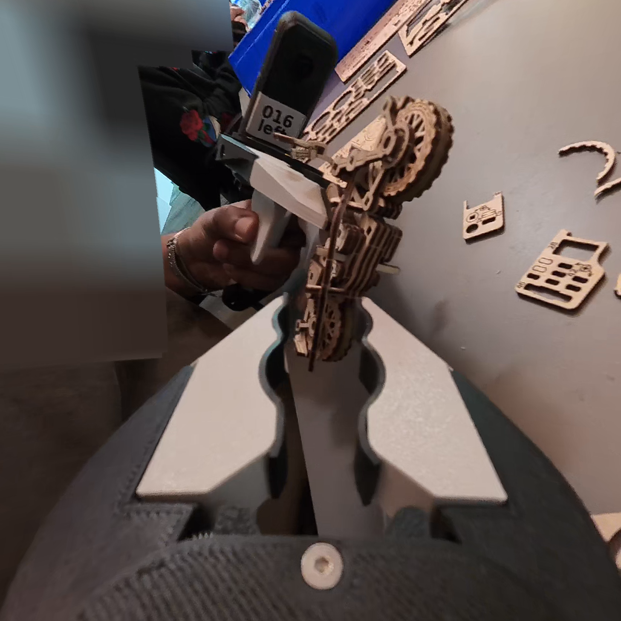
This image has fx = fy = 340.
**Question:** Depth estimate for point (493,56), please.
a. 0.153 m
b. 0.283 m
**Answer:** b

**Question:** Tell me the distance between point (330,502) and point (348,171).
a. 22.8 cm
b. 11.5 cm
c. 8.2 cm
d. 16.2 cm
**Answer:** d

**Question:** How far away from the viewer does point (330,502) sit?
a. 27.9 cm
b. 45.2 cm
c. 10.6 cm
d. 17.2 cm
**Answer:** d

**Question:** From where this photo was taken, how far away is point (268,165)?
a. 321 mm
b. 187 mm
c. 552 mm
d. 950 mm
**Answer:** b

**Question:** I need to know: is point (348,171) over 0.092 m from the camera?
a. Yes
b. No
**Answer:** a

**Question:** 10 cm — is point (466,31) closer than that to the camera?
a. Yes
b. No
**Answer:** b

